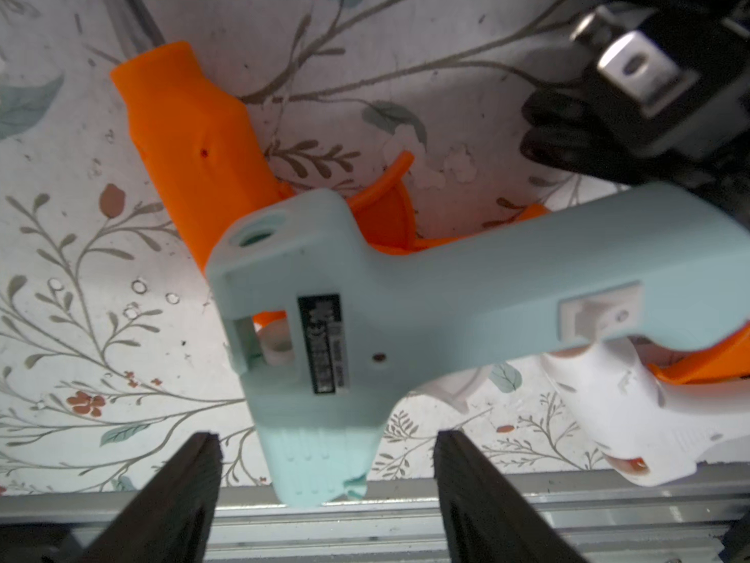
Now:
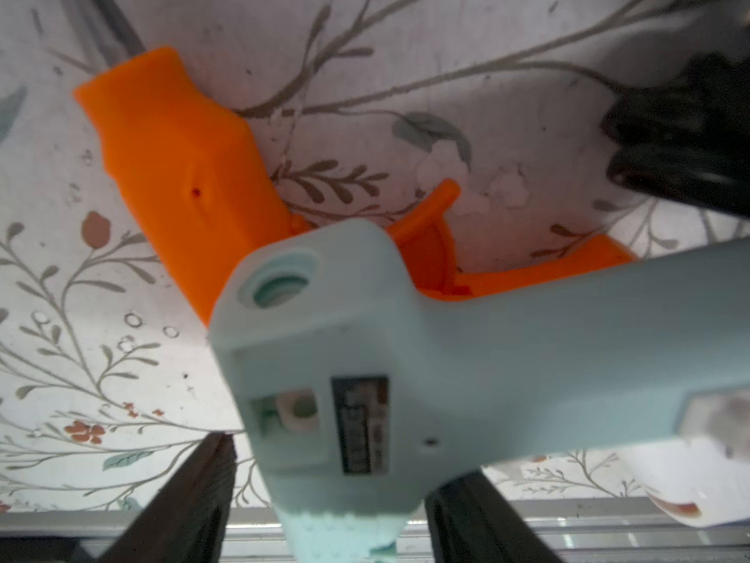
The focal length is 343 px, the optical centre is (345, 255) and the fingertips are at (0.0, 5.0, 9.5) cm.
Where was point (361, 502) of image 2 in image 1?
[330, 419]
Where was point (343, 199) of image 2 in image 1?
[323, 174]
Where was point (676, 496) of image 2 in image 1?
[624, 450]
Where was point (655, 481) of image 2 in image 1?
[603, 435]
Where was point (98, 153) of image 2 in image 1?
[122, 127]
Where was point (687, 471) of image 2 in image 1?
[629, 422]
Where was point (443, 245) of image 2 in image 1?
[405, 214]
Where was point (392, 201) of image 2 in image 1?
[364, 176]
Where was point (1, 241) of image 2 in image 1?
[28, 211]
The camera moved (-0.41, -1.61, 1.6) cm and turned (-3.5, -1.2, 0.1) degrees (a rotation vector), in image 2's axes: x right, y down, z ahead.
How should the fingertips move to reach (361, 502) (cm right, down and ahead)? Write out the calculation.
In image 1: (330, 419)
Lens distortion: small
With the camera's turn undone = (330, 419) rotated by (3.5, 1.2, -0.1) degrees = (338, 394)
Disparity in y = 394 - 502 = -108 px
Pixels from centre = 394 - 255 = 139 px
Depth = (focal length * move down - pixels from centre * move ahead) / disparity = (343 * (-1.61) - 139 * 1.6) / (-108) = (-552.23 - 222.4) / (-108) = -774.63 / (-108) = 7.2 cm
Right of the camera: about 0.4 cm
Down from the camera: about 4.8 cm
From the fingertips = (right, down, depth) - fingertips = (0.4, 4.8, 7.2) - (0.0, 5.0, 9.5) = (0.4, -0.2, -2.3) cm
Between the fingers? maybe
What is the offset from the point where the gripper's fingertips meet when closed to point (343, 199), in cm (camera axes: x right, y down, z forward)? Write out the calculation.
In image 1: (323, 174)
Lens distortion: small
With the camera's turn undone = (323, 174) rotated by (3.5, 1.2, -0.1) degrees = (330, 152)
Disparity in y = 152 - 199 = -47 px
Pixels from centre = 152 - 255 = -103 px
Depth = (focal length * move down - pixels from centre * move ahead) / disparity = (343 * (-1.61) - (-103) * 1.6) / (-47) = (-552.23 - (-164.8)) / (-47) = -387.43 / (-47) = 8.2 cm
Right of the camera = (x - centre x) * depth / focal length = (343 - 345) * 8.2 / 343 = 0.0 cm
Down from the camera = (y - centre y) * depth / focal length = (199 - 255) * 8.2 / 343 = -1.3 cm
From the fingertips = (right, down, depth) - fingertips = (0.0, -1.3, 8.2) - (0.0, 5.0, 9.5) = (0.0, -6.3, -1.3) cm
Between the fingers? no
